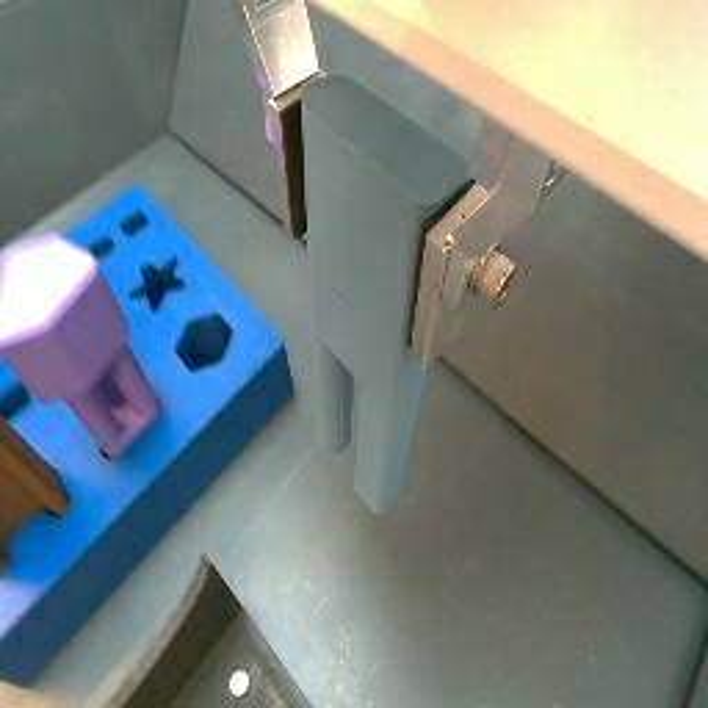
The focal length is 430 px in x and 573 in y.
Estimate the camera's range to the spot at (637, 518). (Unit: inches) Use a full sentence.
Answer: In this image, the depth of the spot at (637, 518) is roughly 11.2 inches.
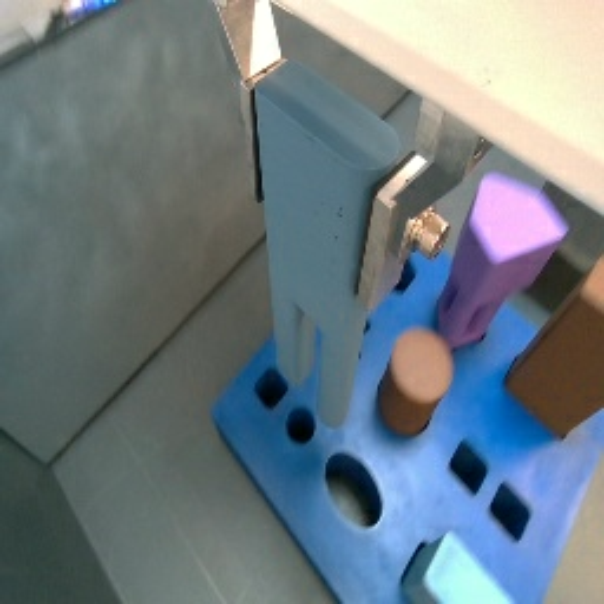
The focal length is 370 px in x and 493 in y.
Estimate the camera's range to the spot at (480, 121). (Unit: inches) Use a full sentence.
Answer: In this image, the depth of the spot at (480, 121) is roughly 2.7 inches.
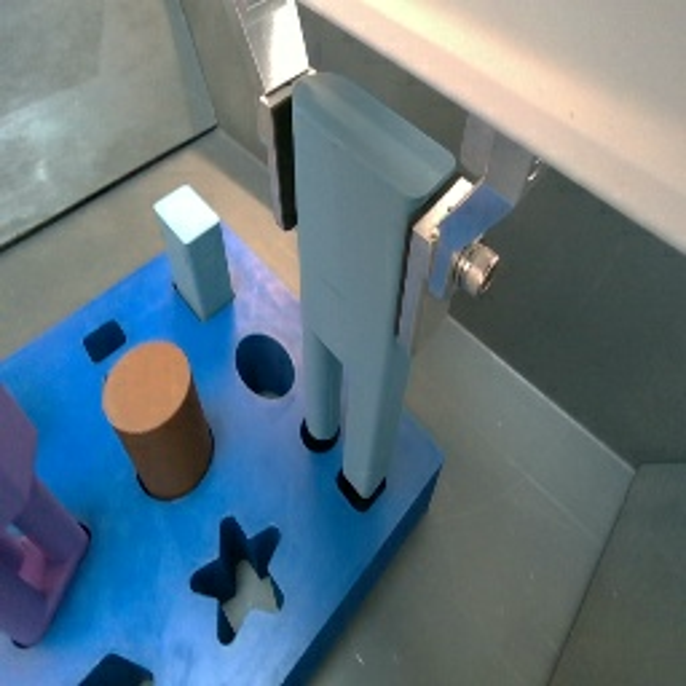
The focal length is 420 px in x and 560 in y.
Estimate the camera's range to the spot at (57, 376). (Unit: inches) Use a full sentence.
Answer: In this image, the depth of the spot at (57, 376) is roughly 10.2 inches.
